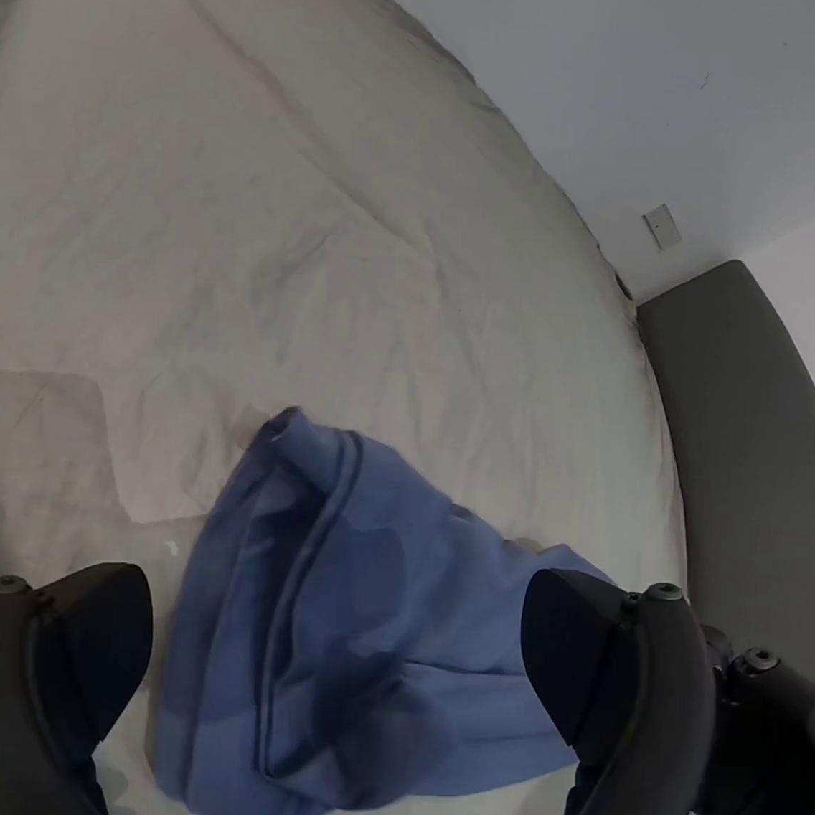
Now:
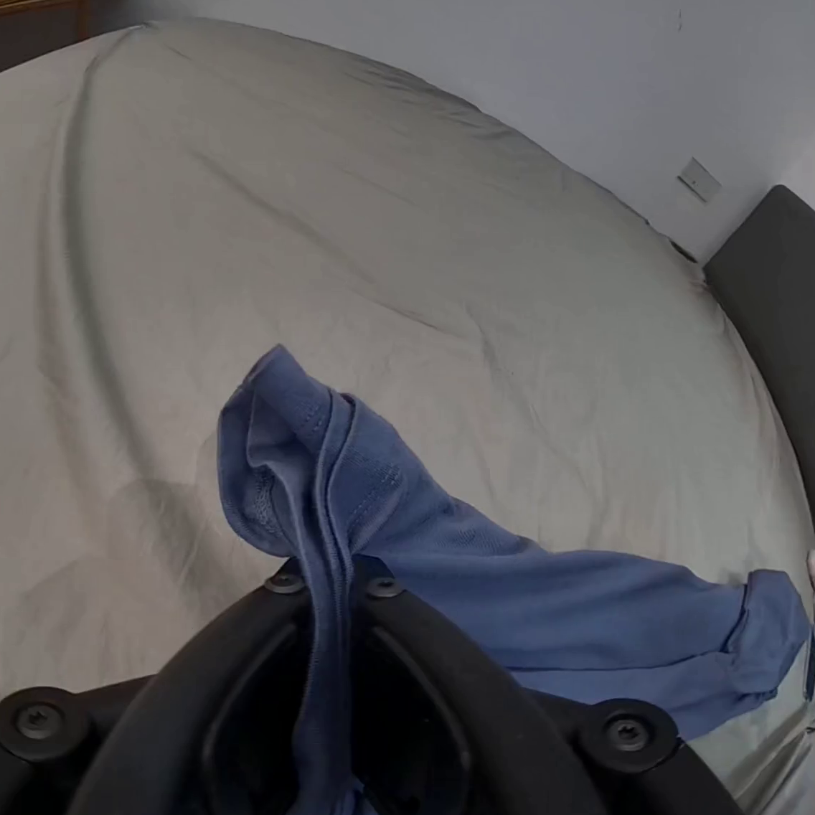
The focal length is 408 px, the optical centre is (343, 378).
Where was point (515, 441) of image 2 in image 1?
[452, 381]
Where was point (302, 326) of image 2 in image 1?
[232, 161]
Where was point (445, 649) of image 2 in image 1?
on the gripper
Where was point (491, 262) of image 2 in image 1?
[457, 198]
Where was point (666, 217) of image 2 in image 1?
[618, 247]
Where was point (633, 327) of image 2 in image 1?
[575, 323]
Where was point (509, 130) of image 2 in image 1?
[497, 112]
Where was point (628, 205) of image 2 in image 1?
[585, 224]
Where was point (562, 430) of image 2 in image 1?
[500, 390]
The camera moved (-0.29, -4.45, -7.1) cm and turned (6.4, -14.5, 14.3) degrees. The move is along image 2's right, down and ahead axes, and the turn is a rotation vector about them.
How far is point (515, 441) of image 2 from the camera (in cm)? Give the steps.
Same point in image 1: (452, 381)
Lens distortion: too large to triangulate
Depth by eye ≈ 29.4 cm
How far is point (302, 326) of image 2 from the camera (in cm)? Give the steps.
Same point in image 1: (232, 161)
Lens distortion: too large to triangulate
Depth by eye ≈ 29.0 cm
